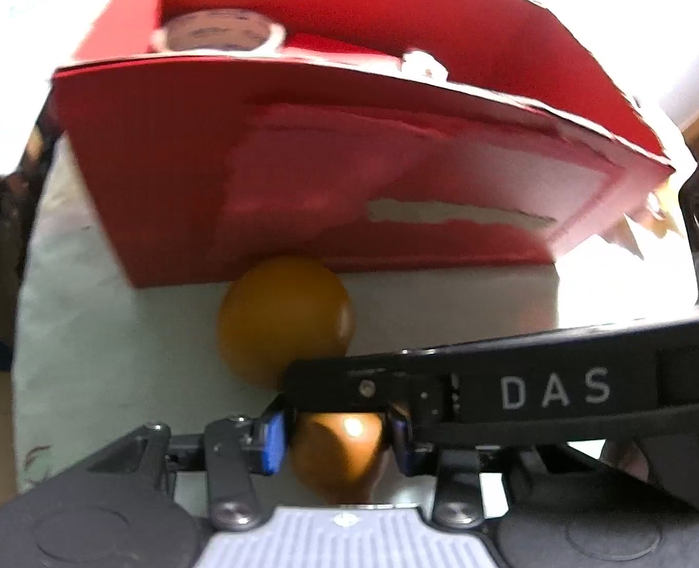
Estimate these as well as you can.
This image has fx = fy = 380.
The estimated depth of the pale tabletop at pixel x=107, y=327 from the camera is 16.0 centimetres.
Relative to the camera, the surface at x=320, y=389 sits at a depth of 11.2 centimetres.
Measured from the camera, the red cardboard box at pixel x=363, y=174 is 12.9 centimetres away.
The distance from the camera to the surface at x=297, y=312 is 13.1 centimetres.
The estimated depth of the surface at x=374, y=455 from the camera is 11.5 centimetres.
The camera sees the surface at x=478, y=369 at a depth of 7.0 centimetres.
